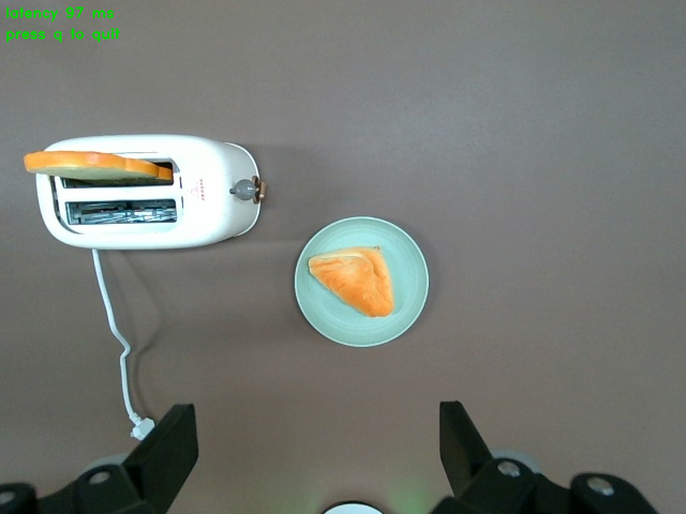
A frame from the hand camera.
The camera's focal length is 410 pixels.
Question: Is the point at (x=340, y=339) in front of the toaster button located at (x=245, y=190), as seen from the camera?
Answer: no

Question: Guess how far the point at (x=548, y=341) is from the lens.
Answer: approximately 25.2 in

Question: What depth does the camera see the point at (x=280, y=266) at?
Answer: approximately 24.9 in

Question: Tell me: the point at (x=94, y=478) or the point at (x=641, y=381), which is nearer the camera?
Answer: the point at (x=94, y=478)

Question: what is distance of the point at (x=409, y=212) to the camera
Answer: approximately 24.1 in

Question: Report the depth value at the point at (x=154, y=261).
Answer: approximately 25.0 in

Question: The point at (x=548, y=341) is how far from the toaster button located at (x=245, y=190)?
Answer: approximately 19.9 in

